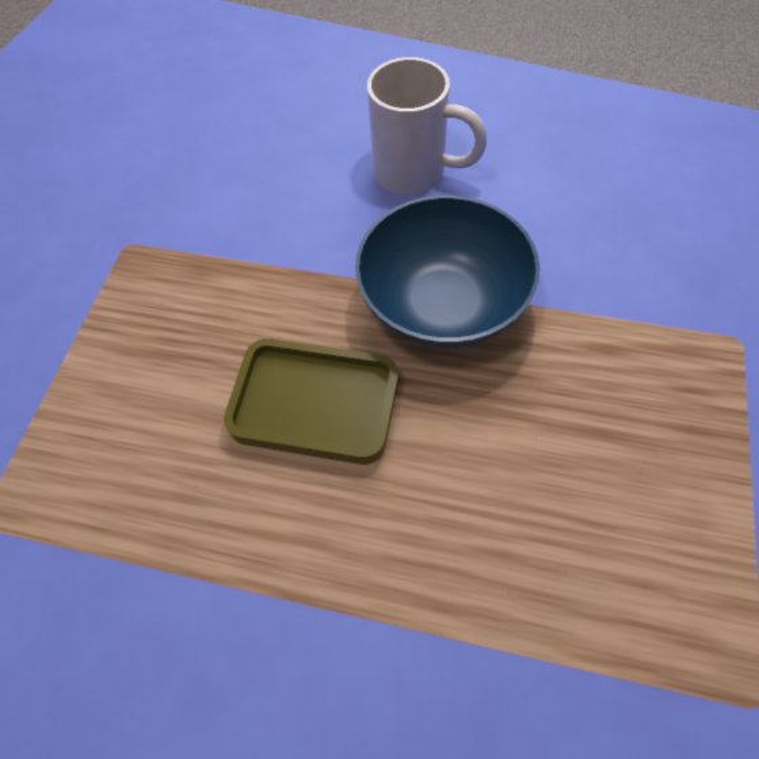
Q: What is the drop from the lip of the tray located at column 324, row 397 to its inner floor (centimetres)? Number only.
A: 1
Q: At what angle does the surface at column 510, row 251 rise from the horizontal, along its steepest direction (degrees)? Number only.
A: 60
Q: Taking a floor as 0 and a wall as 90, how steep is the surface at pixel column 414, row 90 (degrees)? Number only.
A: 90
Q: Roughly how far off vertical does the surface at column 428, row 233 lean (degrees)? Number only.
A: 39
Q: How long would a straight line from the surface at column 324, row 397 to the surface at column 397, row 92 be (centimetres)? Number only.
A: 28
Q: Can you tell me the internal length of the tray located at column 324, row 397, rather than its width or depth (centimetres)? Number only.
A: 10
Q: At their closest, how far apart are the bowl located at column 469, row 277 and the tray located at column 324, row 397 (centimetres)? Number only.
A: 2
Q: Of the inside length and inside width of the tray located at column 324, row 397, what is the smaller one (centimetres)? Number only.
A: 7
